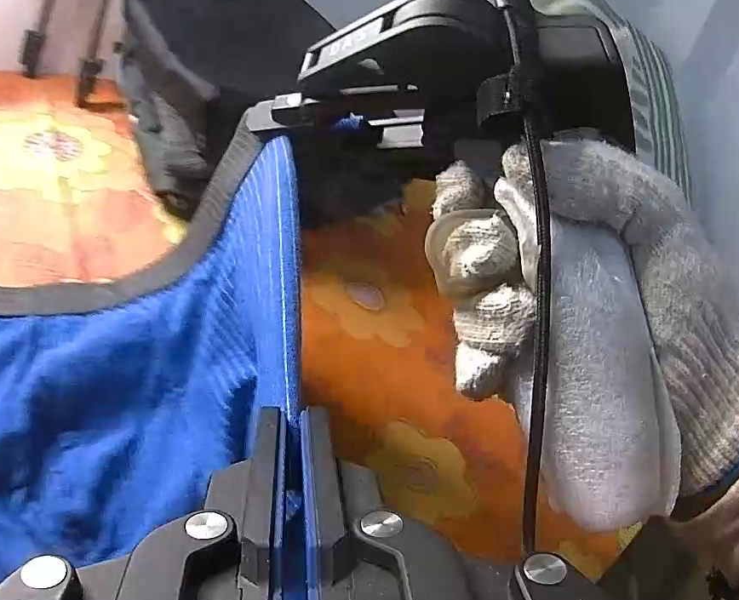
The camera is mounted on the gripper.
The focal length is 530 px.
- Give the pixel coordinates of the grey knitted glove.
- [711, 334]
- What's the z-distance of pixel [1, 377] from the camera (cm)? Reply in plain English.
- In camera coordinates, pixel [1, 377] has a depth of 19.3 cm.
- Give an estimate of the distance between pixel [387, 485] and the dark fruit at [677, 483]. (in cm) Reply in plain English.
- The camera can't see the dark fruit from here.
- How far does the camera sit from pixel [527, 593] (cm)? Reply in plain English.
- The depth of pixel [527, 593] is 6.6 cm.
